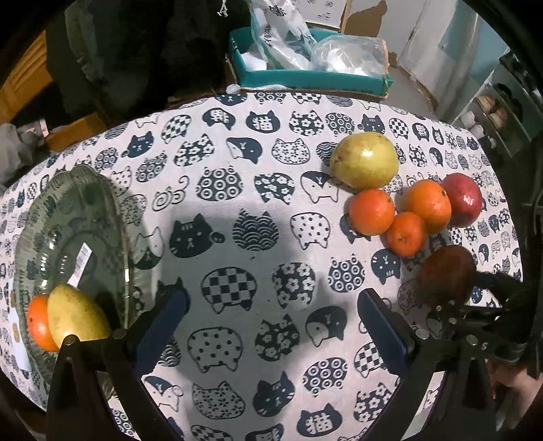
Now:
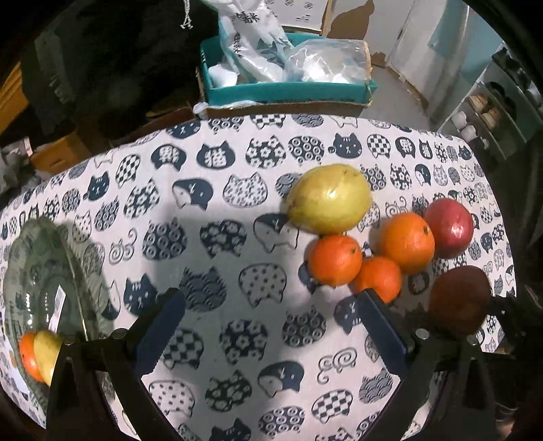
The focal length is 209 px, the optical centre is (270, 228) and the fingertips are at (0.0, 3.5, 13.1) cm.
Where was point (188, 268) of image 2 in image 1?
[244, 209]
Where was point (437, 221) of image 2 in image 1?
[451, 190]
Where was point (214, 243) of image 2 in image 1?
[267, 190]
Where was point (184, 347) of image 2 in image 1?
[236, 287]
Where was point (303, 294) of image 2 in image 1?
[345, 243]
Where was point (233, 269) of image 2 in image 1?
[284, 214]
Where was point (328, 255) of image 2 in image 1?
[368, 203]
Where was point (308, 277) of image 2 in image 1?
[348, 228]
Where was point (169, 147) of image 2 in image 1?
[220, 110]
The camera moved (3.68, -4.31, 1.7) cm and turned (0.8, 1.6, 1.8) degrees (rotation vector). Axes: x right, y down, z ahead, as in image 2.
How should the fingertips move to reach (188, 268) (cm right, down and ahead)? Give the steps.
Same point in image 1: (244, 209)
Lens distortion: small
With the camera's turn undone = (244, 209) rotated by (-0.8, -1.6, -1.8) degrees = (238, 213)
Parallax in y = 213 - 268 = -55 px
Pixels from centre = 213 - 228 = -15 px
Depth = (focal length * move down - pixels from centre * move ahead) / parallax = (209 * (-4.31) - (-15) * 1.7) / (-55) = (-900.79 - (-25.5)) / (-55) = -875.29 / (-55) = 15.9 cm
Right of the camera ≈ -6.7 cm
Down from the camera ≈ 3.2 cm
Offset = (right, down, depth) - fingertips = (-6.7, 3.2, 15.9) - (0.0, 3.5, 13.1) = (-6.7, -0.3, 2.8) cm
If I closed now, would that point be between the fingertips? no
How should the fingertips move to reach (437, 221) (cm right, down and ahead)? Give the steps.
Same point in image 1: (451, 190)
Lens distortion: too large to triangulate
Depth ≈ 16.6 cm
Right of the camera ≈ 17.5 cm
Down from the camera ≈ -0.8 cm
Offset = (right, down, depth) - fingertips = (17.5, -0.8, 16.6) - (0.0, 3.5, 13.1) = (17.5, -4.3, 3.5) cm
If I closed now, would that point be between the fingertips? no
